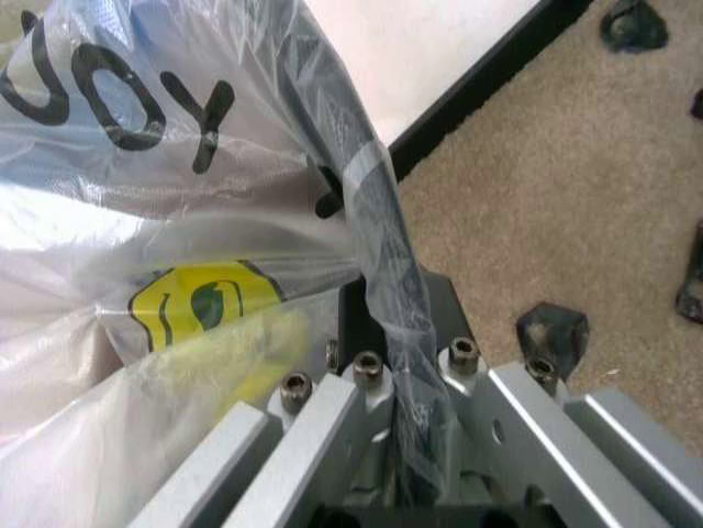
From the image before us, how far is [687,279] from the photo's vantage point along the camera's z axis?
0.315 metres

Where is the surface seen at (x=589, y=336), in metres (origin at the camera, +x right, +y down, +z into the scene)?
(0.232, 0.049, 0.338)

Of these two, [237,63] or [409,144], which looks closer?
[237,63]

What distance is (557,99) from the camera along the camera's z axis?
0.432 meters

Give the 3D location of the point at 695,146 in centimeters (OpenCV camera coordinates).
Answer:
(34.3, -8.9, 34.6)

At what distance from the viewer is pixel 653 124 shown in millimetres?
371

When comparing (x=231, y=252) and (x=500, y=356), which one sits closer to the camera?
(x=231, y=252)

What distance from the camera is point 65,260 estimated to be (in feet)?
0.435

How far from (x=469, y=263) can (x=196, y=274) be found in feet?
1.157

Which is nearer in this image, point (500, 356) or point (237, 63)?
point (237, 63)

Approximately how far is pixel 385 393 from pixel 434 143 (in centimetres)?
44.7

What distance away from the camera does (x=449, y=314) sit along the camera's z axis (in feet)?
0.342

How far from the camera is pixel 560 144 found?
1.356 feet

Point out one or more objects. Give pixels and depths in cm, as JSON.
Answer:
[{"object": "garbage bag", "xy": [165, 220], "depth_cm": 12.9}]

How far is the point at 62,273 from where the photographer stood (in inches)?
5.32

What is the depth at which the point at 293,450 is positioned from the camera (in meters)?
0.065

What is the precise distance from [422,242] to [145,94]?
0.384 m

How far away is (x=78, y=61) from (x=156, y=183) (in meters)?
0.036
